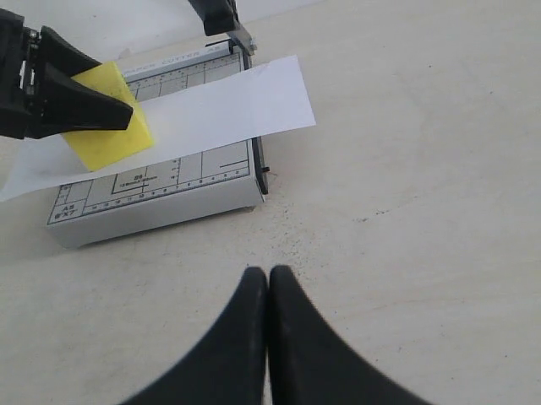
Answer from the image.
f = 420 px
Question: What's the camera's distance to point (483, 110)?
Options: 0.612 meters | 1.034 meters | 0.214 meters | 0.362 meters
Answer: 0.362 meters

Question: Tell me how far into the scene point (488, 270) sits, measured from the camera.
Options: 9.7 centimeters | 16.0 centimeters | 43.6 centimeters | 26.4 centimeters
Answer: 26.4 centimeters

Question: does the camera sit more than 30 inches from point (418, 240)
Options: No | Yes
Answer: No

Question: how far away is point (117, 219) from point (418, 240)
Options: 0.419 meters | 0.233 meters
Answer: 0.233 meters

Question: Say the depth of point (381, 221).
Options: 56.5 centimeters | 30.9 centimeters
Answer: 30.9 centimeters

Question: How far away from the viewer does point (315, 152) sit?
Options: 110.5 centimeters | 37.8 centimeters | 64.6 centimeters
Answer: 37.8 centimeters

